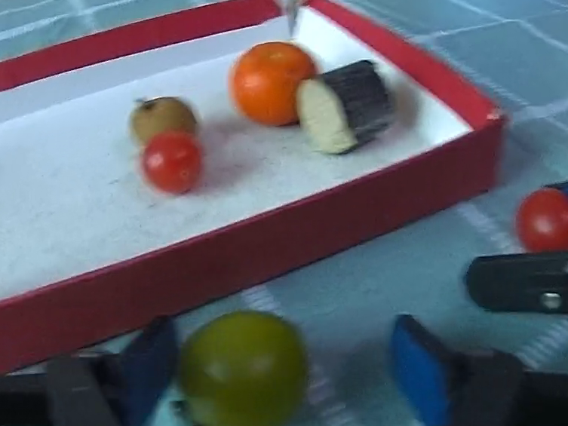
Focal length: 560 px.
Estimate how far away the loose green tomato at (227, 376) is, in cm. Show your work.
Physical size ~ 3.2 cm
Edges: (179, 376), (308, 376)
Size in pixels = 308 - 179 = 129 px
Distance = focal length * physical size / size in pixels = 560 * 3.2 / 129 = 13.9 cm
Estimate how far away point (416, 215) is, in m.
0.204
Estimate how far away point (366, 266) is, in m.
0.191
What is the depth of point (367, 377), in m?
0.156
